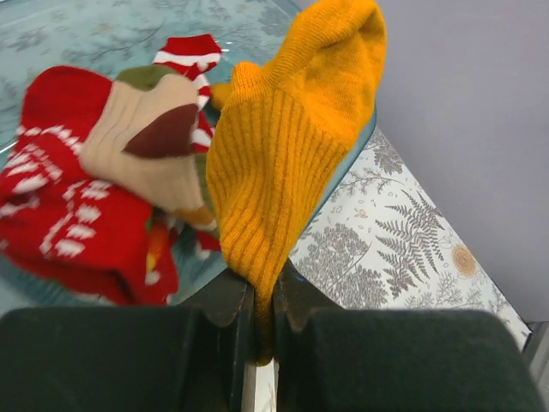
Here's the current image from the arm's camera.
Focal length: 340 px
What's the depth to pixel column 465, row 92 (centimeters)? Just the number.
39.6
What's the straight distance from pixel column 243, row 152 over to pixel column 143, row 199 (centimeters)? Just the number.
12.4
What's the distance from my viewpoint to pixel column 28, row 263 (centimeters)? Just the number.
18.7
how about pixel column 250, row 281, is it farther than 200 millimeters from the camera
no
